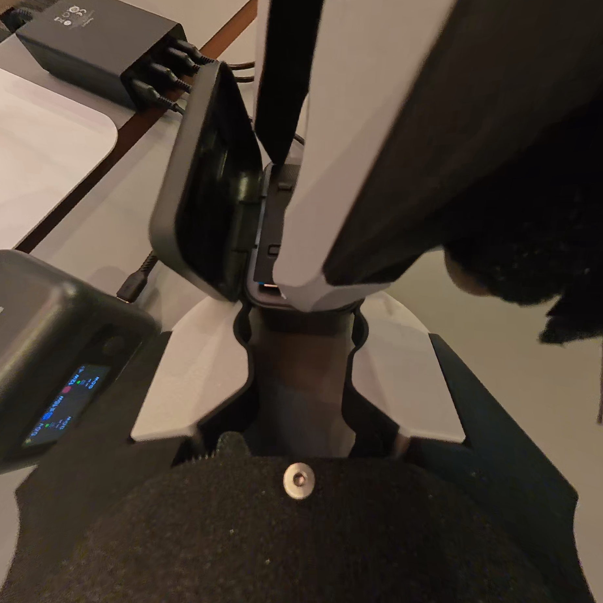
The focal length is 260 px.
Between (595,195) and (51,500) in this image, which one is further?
(51,500)

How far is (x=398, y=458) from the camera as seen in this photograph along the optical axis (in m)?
0.065

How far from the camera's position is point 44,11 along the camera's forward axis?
0.199m

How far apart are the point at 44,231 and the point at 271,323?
0.539 feet

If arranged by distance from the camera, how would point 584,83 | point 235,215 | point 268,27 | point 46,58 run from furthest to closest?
point 46,58 → point 235,215 → point 268,27 → point 584,83

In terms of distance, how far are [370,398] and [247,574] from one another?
4.2cm

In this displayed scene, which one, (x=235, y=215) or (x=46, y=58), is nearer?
(x=235, y=215)

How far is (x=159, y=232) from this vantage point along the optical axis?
6.8 centimetres

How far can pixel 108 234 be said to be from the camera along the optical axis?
17.0 cm

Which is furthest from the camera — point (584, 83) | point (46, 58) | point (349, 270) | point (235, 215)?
point (46, 58)

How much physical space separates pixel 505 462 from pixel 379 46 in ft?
0.250

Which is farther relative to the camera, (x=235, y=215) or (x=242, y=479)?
(x=235, y=215)

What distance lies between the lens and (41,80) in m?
0.214

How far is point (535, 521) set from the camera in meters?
0.048

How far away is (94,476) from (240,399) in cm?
3.1

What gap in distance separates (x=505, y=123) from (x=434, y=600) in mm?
58

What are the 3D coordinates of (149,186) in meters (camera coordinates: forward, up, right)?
(0.181, 0.080, -0.105)

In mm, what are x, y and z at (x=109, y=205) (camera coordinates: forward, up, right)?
(177, 65, -128)

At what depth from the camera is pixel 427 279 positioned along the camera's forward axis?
0.517ft

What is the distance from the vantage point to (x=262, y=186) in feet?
0.396

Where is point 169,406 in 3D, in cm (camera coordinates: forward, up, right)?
(6.7, -2.6, -3.3)

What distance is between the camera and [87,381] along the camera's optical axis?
0.116m

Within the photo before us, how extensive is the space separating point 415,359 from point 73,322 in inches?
4.74
